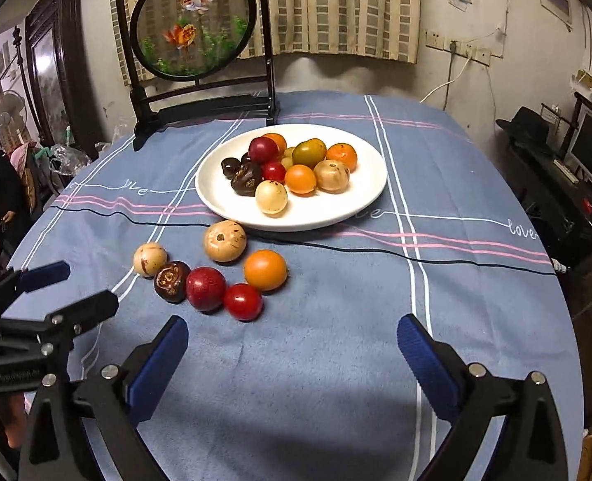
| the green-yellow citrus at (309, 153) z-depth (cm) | 31.3 |
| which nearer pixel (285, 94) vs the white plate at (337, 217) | white plate at (337, 217) |
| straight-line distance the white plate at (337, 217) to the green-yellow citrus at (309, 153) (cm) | 11.3 |
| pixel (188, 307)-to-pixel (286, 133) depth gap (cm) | 18.2 |
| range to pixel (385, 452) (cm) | 12.5 |
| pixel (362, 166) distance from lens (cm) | 34.5 |
